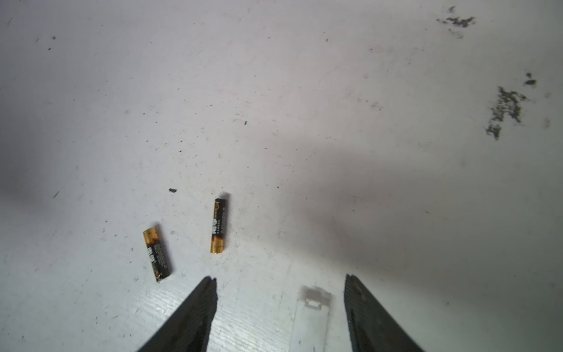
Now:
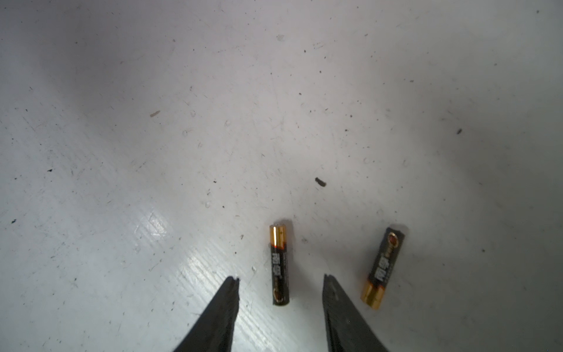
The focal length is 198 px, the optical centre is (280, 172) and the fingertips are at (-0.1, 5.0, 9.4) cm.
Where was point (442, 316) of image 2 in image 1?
[265, 239]
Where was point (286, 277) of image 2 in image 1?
[160, 260]
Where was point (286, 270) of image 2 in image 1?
[160, 256]
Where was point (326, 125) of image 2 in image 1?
[168, 153]
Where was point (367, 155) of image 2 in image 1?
[197, 160]
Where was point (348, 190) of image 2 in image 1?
[191, 187]
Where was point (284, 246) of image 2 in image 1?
[154, 241]
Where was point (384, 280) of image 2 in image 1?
[217, 232]
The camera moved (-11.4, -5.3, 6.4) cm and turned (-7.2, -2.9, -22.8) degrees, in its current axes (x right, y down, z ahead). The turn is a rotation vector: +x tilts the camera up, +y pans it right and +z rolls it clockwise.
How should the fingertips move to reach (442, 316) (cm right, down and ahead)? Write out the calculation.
Match in image 1: (265, 239)
Lens distortion: small
Corrected for the turn = (265, 239) rotated by (7.2, 2.9, 22.8) degrees = (256, 204)
Shift in x = 256 − 442 = -186 px
Pixels from centre = 256 − 280 = -24 px
Depth = (focal length × move right − pixels from centre × move ahead) / shift = (198 × (-11.4) − (-24) × 6.4) / (-186) = (-2257.2 − (-153.6)) / (-186) = -2103.6 / (-186) = 11.3 cm
Right of the camera ≈ 9.3 cm
Down from the camera ≈ 7.7 cm
Offset = (right, down, depth) − fingertips = (9.3, 7.7, 11.3) − (-0.1, 5.0, 9.4) = (9.4, 2.7, 1.9) cm
Is that point where the fingertips would close? no
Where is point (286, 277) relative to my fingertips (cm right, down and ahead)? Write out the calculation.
Match in image 1: (160, 260)
Lens distortion: small
Corrected for the turn = (160, 260) rotated by (7.2, 2.9, 22.8) degrees = (158, 183)
Shift in x = 158 − 286 = -128 px
Pixels from centre = 158 − 280 = -122 px
Depth = (focal length × move right − pixels from centre × move ahead) / shift = (198 × (-11.4) − (-122) × 6.4) / (-128) = (-2257.2 − (-780.8)) / (-128) = -1476.4 / (-128) = 11.5 cm
Right of the camera ≈ 0.4 cm
Down from the camera ≈ 5.8 cm
Offset = (right, down, depth) − fingertips = (0.4, 5.8, 11.5) − (-0.1, 5.0, 9.4) = (0.5, 0.8, 2.1) cm
Is that point where the fingertips would close? no
